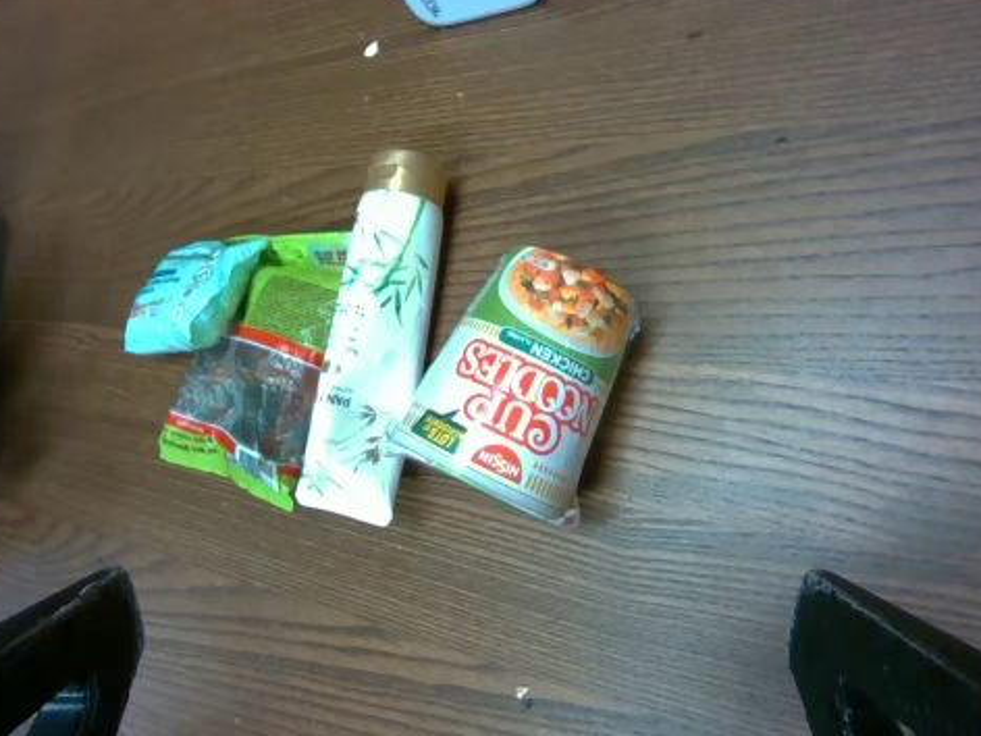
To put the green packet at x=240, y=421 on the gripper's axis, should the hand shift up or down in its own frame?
down
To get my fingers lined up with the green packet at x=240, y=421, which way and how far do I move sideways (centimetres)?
left by 13.9
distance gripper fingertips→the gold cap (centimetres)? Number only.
31.8
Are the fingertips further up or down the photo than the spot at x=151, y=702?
up
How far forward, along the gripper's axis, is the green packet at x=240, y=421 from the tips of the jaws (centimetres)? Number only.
29.1
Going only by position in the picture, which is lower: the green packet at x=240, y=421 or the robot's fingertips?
the robot's fingertips
